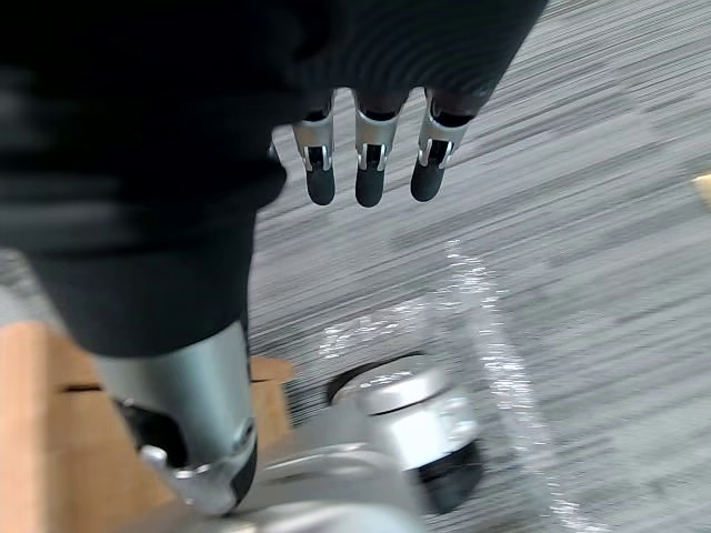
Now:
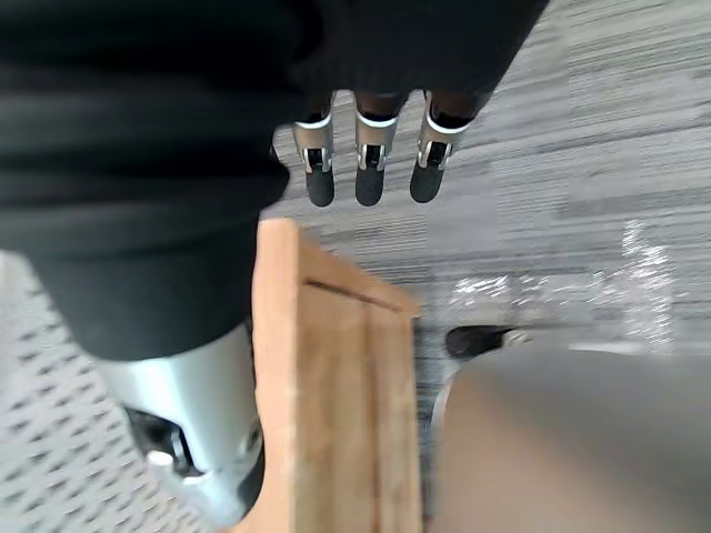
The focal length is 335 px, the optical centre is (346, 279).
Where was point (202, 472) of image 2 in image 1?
on the gripper
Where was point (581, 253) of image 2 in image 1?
[419, 277]
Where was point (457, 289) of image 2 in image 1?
[323, 339]
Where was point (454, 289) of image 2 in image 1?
[321, 339]
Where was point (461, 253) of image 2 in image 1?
[321, 302]
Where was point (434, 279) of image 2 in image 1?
[301, 335]
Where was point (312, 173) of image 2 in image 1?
on the gripper
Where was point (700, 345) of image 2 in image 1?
[531, 331]
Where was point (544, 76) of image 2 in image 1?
[350, 138]
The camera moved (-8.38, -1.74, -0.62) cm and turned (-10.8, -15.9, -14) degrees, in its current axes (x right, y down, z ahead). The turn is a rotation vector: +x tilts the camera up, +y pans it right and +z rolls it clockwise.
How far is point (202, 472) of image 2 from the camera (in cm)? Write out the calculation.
Match in image 1: it moves with the camera, so can't triangulate
Depth ≈ 7.4 cm
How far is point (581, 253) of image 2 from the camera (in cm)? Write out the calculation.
Match in image 1: (419, 277)
Lens distortion: small
Corrected for the turn = (419, 277) rotated by (10.8, 15.9, 14) degrees = (533, 242)
Shift in x = 533 - 581 = -48 px
Pixels from centre = 533 - 346 = 187 px
Depth = (focal length * move right - pixels from centre * move ahead) / shift = (335 * (-8.38) - 187 * (-0.62)) / (-48) = (-2807.3 - (-115.94)) / (-48) = -2691.36 / (-48) = 56.1 cm
